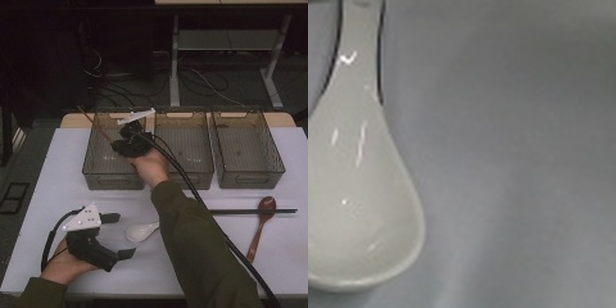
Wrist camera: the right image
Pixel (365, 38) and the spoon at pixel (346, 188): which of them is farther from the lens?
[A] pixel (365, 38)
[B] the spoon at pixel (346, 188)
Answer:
[A]
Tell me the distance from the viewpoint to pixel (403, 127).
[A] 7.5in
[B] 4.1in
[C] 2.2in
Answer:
[A]
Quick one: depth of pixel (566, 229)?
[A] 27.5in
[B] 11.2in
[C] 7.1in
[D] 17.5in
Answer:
[C]
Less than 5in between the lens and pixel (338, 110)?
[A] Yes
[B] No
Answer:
[B]
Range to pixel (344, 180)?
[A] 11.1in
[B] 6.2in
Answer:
[B]
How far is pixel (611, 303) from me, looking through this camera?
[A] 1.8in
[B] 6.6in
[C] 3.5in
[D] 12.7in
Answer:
[B]
